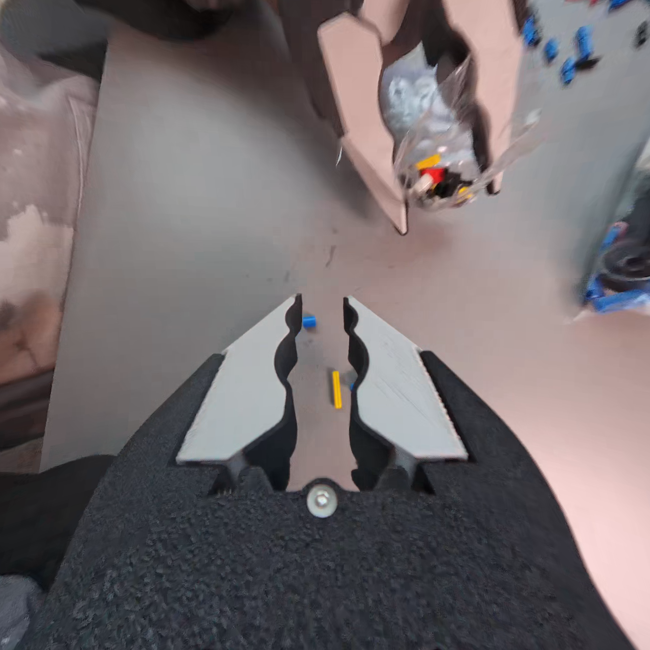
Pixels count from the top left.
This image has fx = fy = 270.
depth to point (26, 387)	212 mm
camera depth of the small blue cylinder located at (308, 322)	180 mm
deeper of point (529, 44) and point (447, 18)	Point (529, 44)
